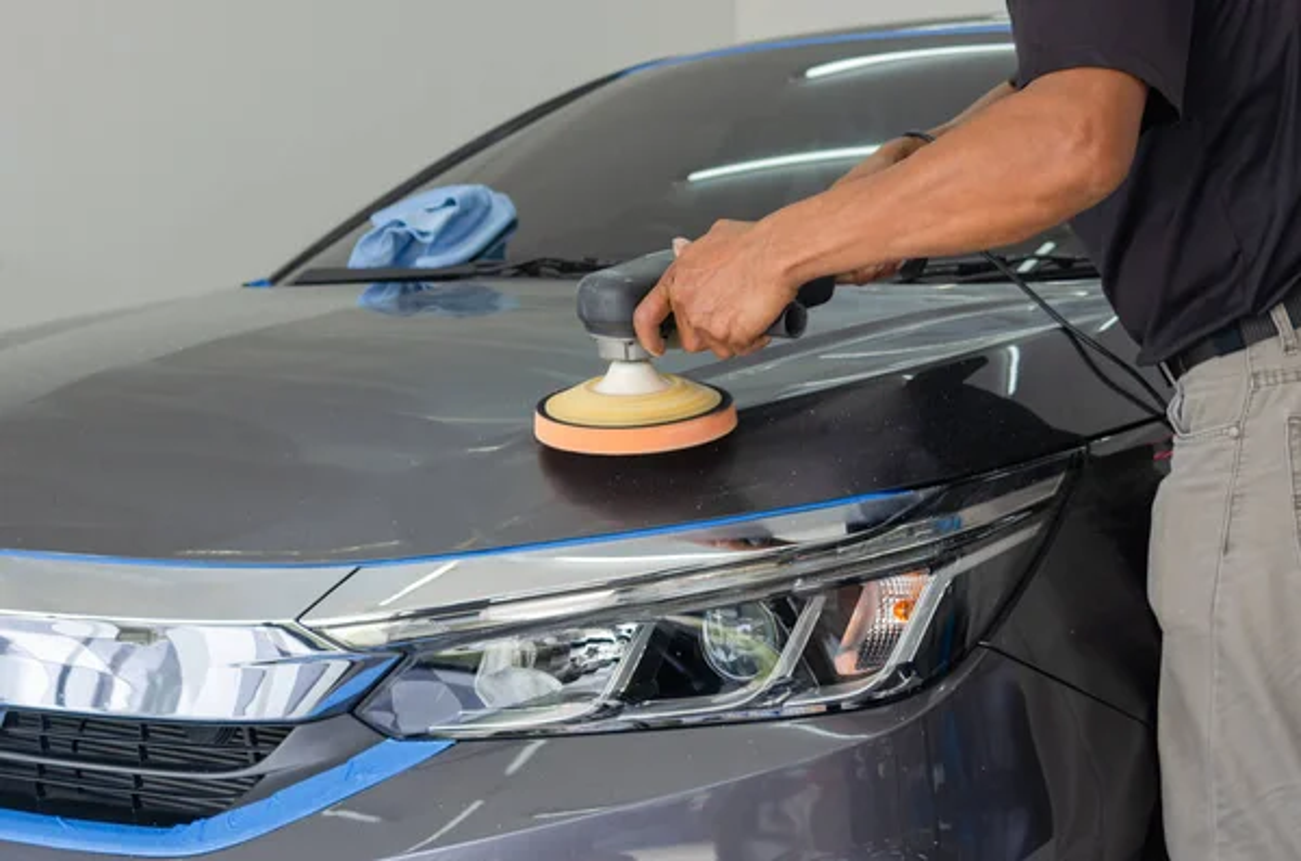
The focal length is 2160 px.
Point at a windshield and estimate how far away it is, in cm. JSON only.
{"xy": [723, 144], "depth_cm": 285.2}
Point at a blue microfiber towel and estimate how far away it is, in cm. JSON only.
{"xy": [436, 228], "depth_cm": 284.4}
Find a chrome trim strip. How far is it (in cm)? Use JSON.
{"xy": [662, 569], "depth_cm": 178.1}
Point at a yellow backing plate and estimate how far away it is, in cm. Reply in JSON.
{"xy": [632, 404], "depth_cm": 196.3}
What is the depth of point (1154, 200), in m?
1.90
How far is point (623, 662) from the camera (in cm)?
179.2
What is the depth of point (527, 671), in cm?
180.2
